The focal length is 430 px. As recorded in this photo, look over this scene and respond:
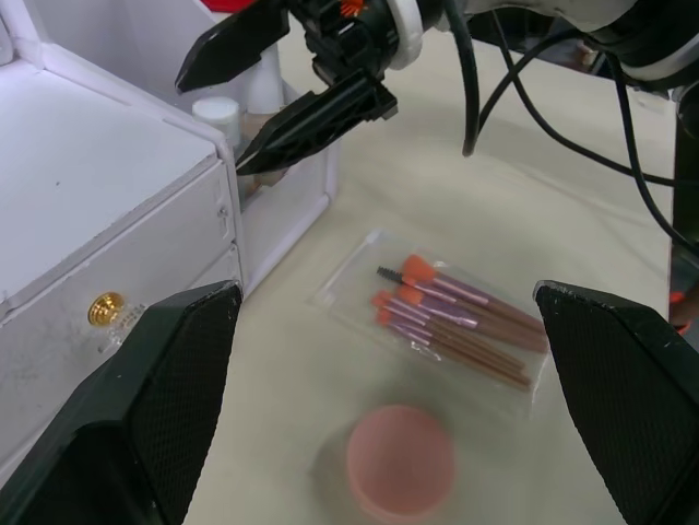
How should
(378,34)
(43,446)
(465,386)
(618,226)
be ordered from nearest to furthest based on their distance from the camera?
1. (43,446)
2. (378,34)
3. (465,386)
4. (618,226)

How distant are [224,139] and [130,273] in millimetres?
71

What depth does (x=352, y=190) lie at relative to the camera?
1.214ft

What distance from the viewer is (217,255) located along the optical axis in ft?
0.721

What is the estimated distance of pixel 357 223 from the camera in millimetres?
343

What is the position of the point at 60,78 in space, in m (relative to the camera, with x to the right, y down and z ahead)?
(-0.149, -0.094, 0.220)

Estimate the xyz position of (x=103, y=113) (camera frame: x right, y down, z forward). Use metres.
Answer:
(-0.118, -0.070, 0.205)

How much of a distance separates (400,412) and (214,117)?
18.2 cm

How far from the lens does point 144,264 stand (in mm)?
174

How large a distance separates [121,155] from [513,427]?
24.0cm

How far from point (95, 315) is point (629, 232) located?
39.1 centimetres

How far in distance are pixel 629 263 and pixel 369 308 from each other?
215mm

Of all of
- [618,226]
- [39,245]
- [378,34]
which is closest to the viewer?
[39,245]

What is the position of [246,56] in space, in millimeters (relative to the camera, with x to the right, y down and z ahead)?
(-56, -113, 237)

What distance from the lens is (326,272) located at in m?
0.307

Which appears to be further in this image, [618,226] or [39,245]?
[618,226]

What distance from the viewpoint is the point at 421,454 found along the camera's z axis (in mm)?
213

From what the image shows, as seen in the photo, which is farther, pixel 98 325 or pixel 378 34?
pixel 378 34

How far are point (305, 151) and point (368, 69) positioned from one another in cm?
4.9

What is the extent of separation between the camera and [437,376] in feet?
0.842

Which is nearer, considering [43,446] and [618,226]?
[43,446]

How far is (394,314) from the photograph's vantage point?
28.2 centimetres

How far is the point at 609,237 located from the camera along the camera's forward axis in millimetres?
353
